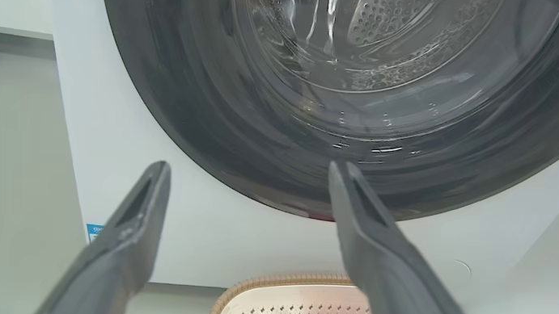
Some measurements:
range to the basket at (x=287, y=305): 491 millimetres
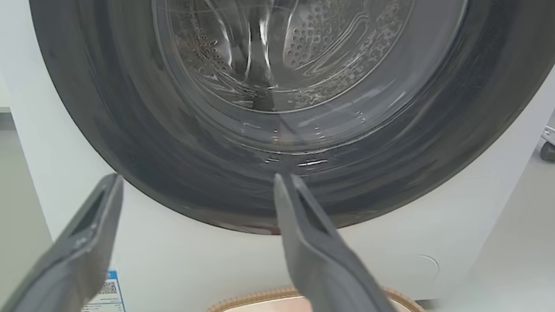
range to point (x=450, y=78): 440 millimetres
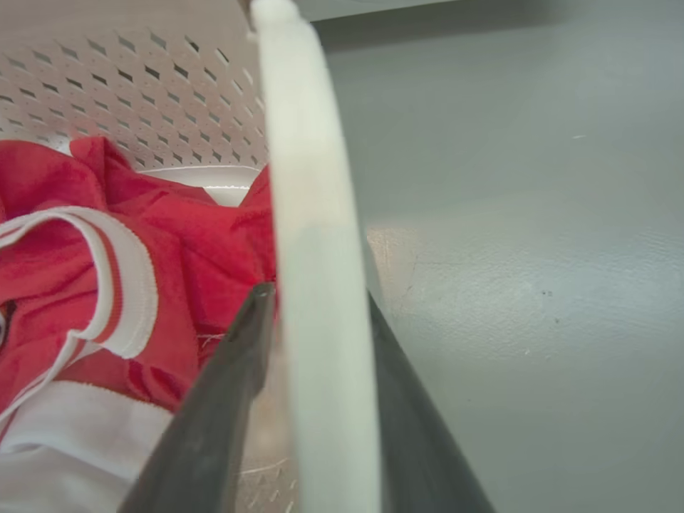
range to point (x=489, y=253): 193 millimetres
